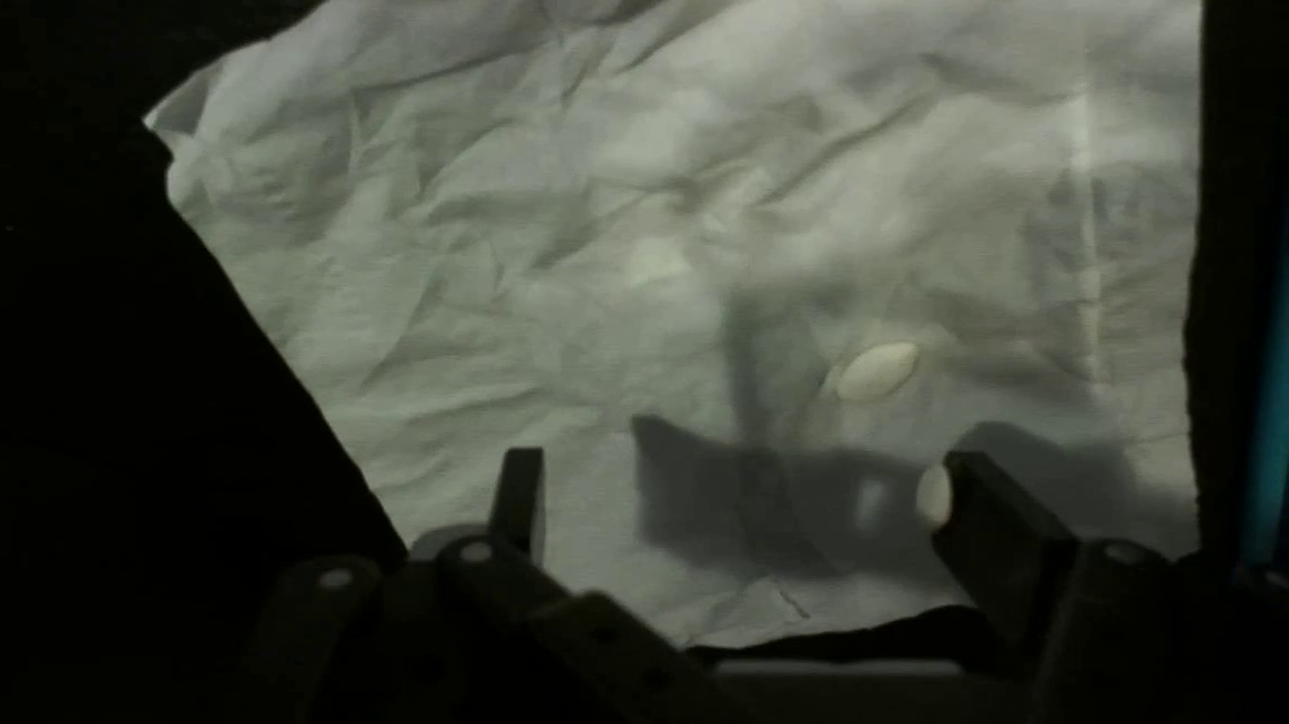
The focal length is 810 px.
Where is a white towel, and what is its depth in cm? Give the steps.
Location: (556, 256)
Endpoints: (266, 333), (1181, 333)
Apparent span = 1181 - 266 = 915 px
Real span ≈ 21.3 cm
Depth = focal length × real span / apparent span = 810 × 21.3 / 915 = 18.9 cm
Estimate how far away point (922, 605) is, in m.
0.23
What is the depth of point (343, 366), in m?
0.21
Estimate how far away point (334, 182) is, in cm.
17.7
